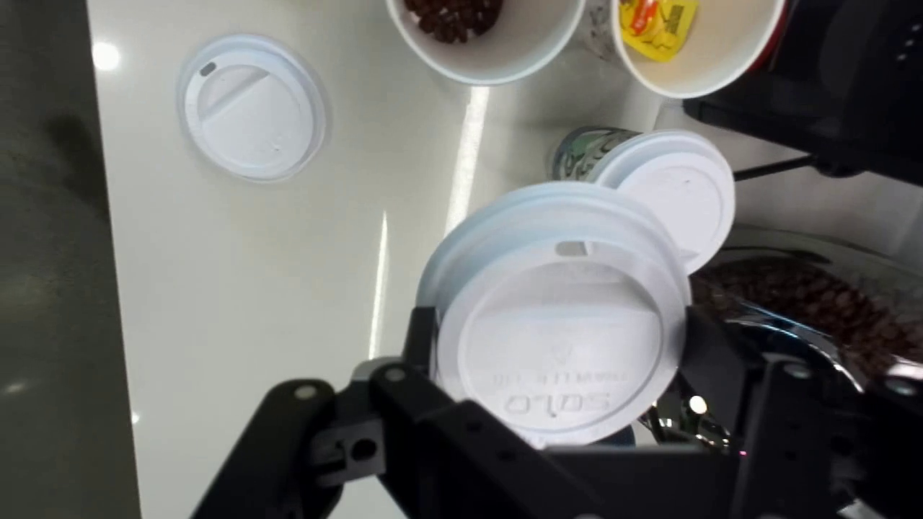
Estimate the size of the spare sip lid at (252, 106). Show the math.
Actual span ~ 8.4 cm
Endpoints: (209, 159), (295, 56)
Span in pixels = sqrt((295 - 209)**2 + (159 - 56)**2) = 134 px
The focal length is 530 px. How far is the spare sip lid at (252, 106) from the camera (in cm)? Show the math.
Depth = focal length * actual span / span in pixels = 530 * 8.4 / 134 = 33.2 cm
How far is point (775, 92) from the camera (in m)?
0.32
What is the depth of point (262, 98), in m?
0.32
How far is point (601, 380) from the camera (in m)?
0.16
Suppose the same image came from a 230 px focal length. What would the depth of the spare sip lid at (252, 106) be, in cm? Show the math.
Depth = focal length * actual span / span in pixels = 230 * 8.4 / 134 = 14.4 cm
